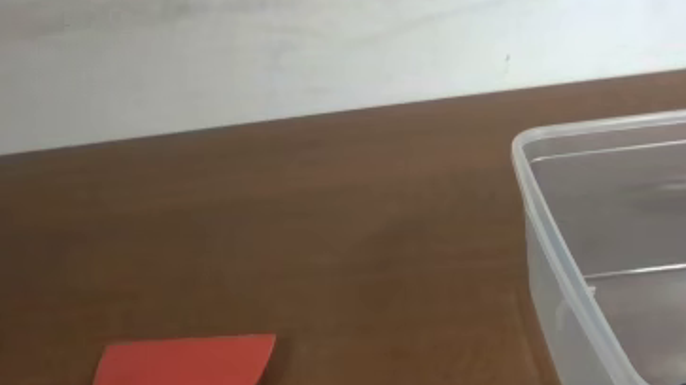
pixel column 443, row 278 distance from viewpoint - 38 cm
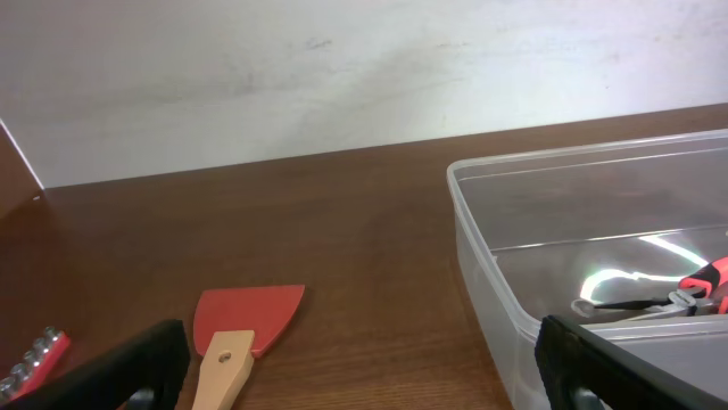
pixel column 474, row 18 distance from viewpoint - 53 cm
